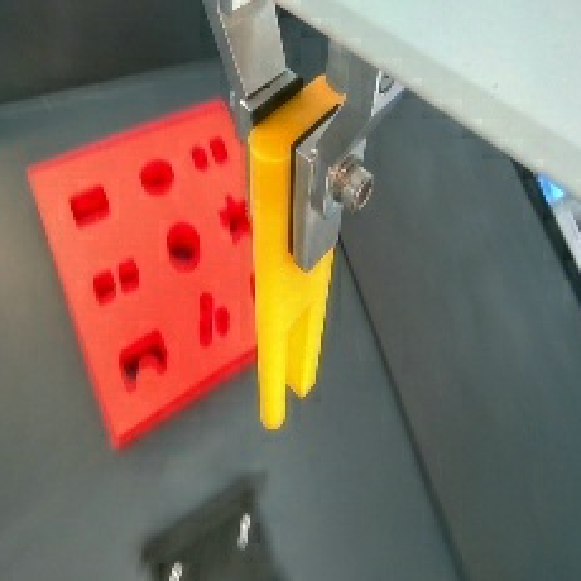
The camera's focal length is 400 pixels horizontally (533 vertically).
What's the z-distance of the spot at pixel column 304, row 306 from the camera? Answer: approximately 7.1 inches
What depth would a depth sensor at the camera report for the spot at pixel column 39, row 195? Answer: approximately 15.2 inches
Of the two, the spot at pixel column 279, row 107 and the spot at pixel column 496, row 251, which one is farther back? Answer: the spot at pixel column 496, row 251
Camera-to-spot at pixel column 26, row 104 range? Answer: approximately 17.9 inches
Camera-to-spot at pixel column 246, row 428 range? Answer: approximately 17.4 inches
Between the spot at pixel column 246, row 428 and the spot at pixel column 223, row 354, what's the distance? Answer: approximately 3.1 inches
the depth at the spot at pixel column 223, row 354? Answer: approximately 15.9 inches
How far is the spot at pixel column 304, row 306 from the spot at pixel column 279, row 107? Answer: approximately 2.8 inches
